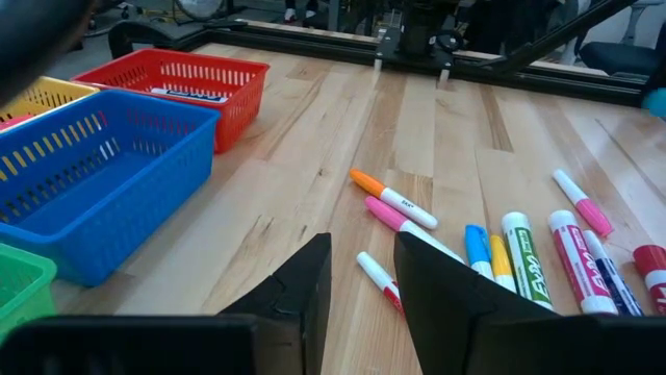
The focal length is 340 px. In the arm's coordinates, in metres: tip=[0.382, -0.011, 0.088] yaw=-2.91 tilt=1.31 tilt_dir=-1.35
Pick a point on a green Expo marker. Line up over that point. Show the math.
Green Expo marker: pixel (528, 272)
Where the gripper would land: below the image
Offset right in the image ≈ 0.115 m
Offset up in the image ≈ 0.065 m
Image right, in the arm's axes = (cos(yaw), sin(yaw)) = (cos(-2.91), sin(-2.91)) = (-0.973, -0.230)
Image up, in the arm's axes = (-sin(yaw), cos(yaw)) = (0.230, -0.973)
Move = offset right × image right + offset up × image up = 0.115 × (-0.973, -0.230) + 0.065 × (0.230, -0.973) = (-0.097, -0.090) m
Target = tip + move = (0.382, -0.011) + (-0.097, -0.090) = (0.285, -0.101) m
Distance to move = √((-0.097)² + (-0.090)²) = 0.132 m
Already lined up (within 0.02 m)? 0.132 ≥ 0.02, so no
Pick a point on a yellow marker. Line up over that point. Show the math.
Yellow marker: pixel (503, 274)
Where the gripper would land: below the image
Offset right in the image ≈ 0.101 m
Offset up in the image ≈ 0.068 m
Image right, in the arm's axes = (cos(yaw), sin(yaw)) = (cos(-2.91), sin(-2.91)) = (-0.973, -0.230)
Image up, in the arm's axes = (-sin(yaw), cos(yaw)) = (0.230, -0.973)
Move = offset right × image right + offset up × image up = 0.101 × (-0.973, -0.230) + 0.068 × (0.230, -0.973) = (-0.083, -0.089) m
Target = tip + move = (0.382, -0.011) + (-0.083, -0.089) = (0.299, -0.100) m
Distance to move = √((-0.083)² + (-0.089)²) = 0.122 m
Already lined up (within 0.02 m)? 0.122 ≥ 0.02, so no
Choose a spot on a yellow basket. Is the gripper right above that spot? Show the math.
Yellow basket: pixel (52, 93)
Where the gripper would land: below the image
Offset right in the image ≈ -0.259 m
Offset up in the image ≈ 0.212 m
Image right, in the arm's axes = (cos(yaw), sin(yaw)) = (cos(-2.91), sin(-2.91)) = (-0.973, -0.230)
Image up, in the arm's axes = (-sin(yaw), cos(yaw)) = (0.230, -0.973)
Move = offset right × image right + offset up × image up = -0.259 × (-0.973, -0.230) + 0.212 × (0.230, -0.973) = (0.301, -0.147) m
Target = tip + move = (0.382, -0.011) + (0.301, -0.147) = (0.683, -0.158) m
Distance to move = √(0.301² + (-0.147)²) = 0.335 m
Lined up (within 0.02 m)? 0.335 ≥ 0.02, so no
